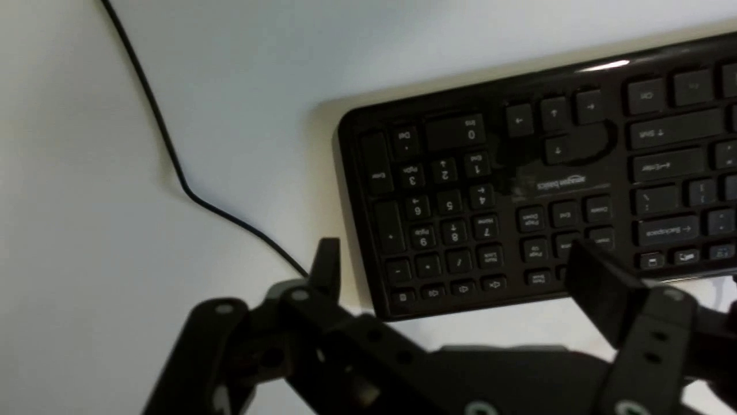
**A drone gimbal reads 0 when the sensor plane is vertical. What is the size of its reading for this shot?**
72°

